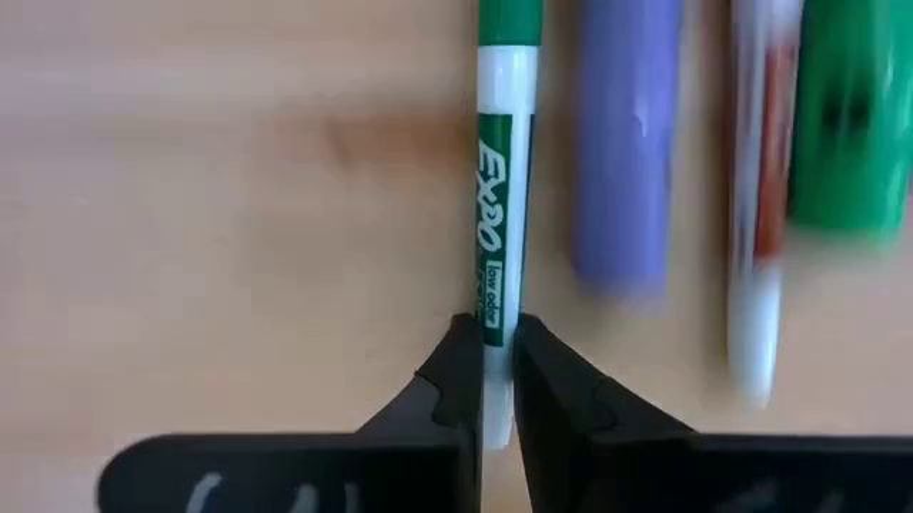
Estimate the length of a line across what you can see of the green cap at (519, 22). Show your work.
Real span ≈ 1.1 cm
Opposite edges: (480, 22), (541, 22)
Span in pixels = 541 - 480 = 61 px
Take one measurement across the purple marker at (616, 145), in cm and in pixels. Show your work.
Real span ≈ 1.8 cm
Opposite edges: (579, 144), (672, 147)
Span in pixels = sqrt((672 - 579)^2 + (147 - 144)^2) = 93 px
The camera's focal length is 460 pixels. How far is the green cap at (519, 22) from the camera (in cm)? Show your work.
Distance = focal length * real span / span in pixels = 460 * 1.1 / 61 = 8.3 cm
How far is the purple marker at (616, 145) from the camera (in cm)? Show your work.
Distance = focal length * real span / span in pixels = 460 * 1.8 / 93 = 8.9 cm
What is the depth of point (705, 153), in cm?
9.9
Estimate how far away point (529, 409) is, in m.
0.080
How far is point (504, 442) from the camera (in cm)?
10.6
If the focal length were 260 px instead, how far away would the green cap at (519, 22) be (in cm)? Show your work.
Distance = focal length * real span / span in pixels = 260 * 1.1 / 61 = 4.7 cm
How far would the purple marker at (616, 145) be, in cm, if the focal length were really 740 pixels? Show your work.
Distance = focal length * real span / span in pixels = 740 * 1.8 / 93 = 14.3 cm
